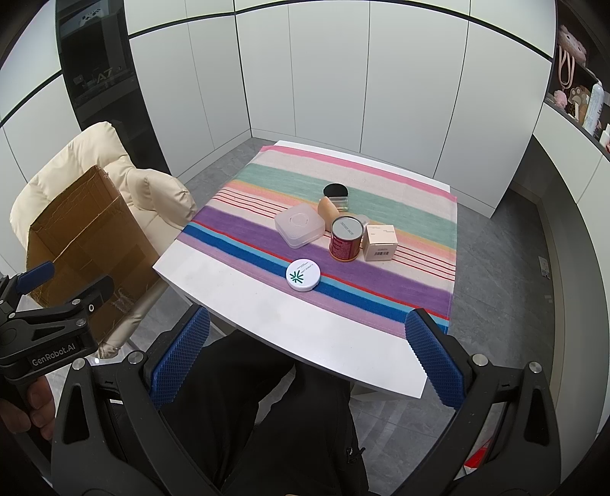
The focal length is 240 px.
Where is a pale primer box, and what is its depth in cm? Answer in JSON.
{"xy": [380, 242], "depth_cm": 37.9}
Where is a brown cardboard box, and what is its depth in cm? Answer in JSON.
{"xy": [111, 235], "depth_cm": 30.7}
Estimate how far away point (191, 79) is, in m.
1.02
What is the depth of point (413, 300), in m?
0.36
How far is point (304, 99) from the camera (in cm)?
126.3
